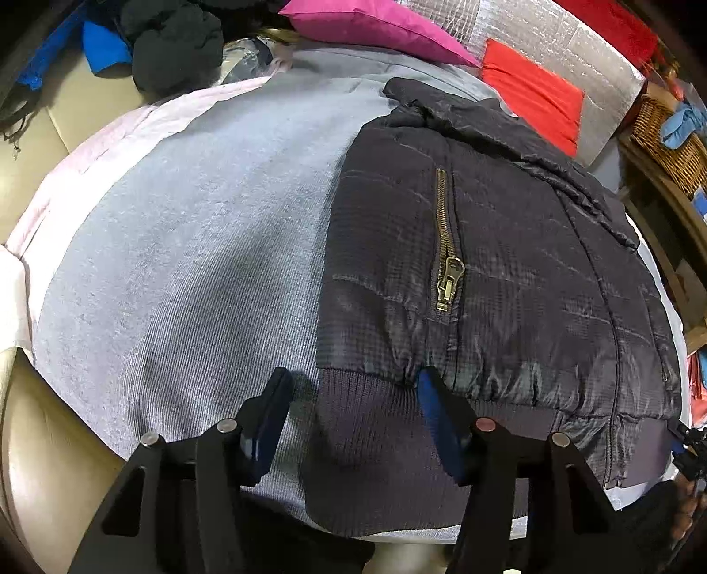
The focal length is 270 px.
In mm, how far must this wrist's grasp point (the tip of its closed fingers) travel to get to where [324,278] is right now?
47

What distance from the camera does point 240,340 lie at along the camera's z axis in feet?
0.400

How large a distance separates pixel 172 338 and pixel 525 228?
26.5 centimetres

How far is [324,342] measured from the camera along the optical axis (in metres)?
0.118

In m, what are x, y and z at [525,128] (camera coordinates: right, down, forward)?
(0.232, -0.228, 0.252)

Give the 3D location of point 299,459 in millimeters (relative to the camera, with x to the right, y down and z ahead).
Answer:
(-23, 71, 103)

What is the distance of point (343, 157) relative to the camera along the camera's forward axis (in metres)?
0.208

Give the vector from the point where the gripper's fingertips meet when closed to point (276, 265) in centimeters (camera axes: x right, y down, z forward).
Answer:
(-4.2, -5.3, 1.5)

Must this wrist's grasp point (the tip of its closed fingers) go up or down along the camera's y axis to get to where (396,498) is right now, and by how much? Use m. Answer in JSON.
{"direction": "down", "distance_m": 0.048}

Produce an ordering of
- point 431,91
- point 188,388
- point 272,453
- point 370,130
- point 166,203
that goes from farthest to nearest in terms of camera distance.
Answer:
point 431,91 → point 370,130 → point 166,203 → point 188,388 → point 272,453

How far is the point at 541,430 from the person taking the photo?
0.347 feet

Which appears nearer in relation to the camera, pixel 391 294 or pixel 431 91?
pixel 391 294

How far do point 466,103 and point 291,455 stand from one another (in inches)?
15.27

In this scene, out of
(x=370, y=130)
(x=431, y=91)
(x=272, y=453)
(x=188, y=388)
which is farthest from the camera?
(x=431, y=91)

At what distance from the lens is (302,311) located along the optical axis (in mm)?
135

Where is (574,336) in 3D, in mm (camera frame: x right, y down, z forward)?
(154, 26, 139)

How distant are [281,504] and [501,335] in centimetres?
14.0

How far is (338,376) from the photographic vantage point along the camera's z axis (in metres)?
0.109

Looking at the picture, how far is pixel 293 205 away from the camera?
0.560ft

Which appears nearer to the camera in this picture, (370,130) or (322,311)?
(322,311)

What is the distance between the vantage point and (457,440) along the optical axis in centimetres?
6.7

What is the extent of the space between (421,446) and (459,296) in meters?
0.080

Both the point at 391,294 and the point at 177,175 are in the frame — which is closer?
the point at 391,294

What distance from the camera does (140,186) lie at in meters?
0.169

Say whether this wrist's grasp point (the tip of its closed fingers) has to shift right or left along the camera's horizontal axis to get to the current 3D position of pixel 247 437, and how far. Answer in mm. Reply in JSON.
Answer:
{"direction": "left", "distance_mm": 30}

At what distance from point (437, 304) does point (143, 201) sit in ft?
0.753

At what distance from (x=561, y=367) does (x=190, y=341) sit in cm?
20.8
